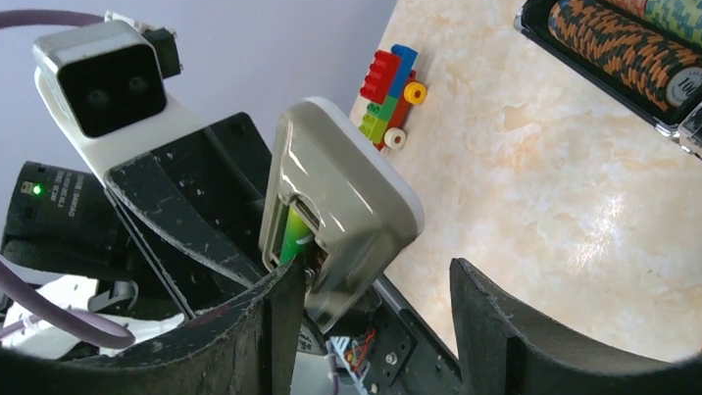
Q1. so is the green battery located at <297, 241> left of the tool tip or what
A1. yes

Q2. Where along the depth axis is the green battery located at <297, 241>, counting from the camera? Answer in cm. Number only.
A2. 13

